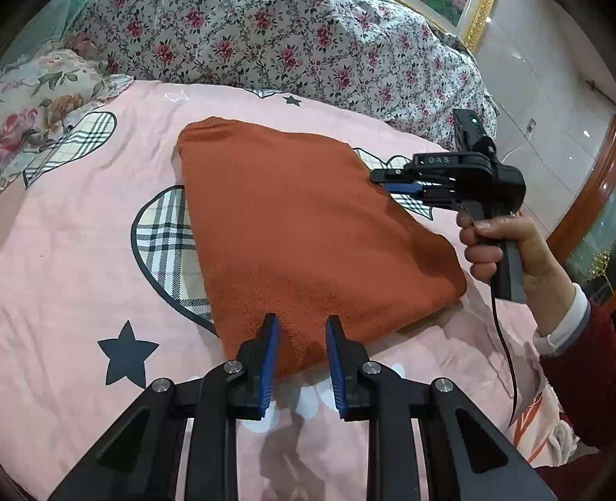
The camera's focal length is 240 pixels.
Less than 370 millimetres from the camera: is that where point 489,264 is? Yes
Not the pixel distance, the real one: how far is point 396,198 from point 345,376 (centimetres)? My estimate is 33.6 centimetres.
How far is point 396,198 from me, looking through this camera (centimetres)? The depth is 36.0 centimetres.
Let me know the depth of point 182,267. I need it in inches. Looks like 6.8 inches.
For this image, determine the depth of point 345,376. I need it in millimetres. 75 millimetres from the camera.
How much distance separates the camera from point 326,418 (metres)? Around 0.132 metres.
